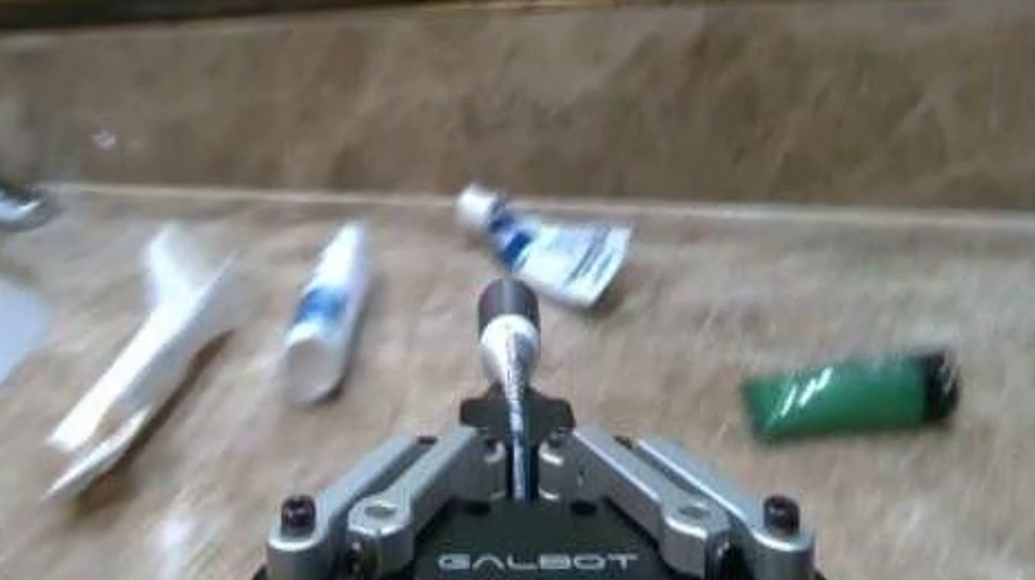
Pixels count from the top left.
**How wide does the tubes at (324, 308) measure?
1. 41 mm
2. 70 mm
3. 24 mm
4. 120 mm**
1

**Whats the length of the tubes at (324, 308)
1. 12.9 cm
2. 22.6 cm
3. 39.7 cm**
1

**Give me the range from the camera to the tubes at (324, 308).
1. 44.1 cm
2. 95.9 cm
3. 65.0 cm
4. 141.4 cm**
1

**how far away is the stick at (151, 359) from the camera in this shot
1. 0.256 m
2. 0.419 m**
2

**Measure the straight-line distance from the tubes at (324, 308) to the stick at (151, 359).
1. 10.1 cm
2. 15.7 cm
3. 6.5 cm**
1

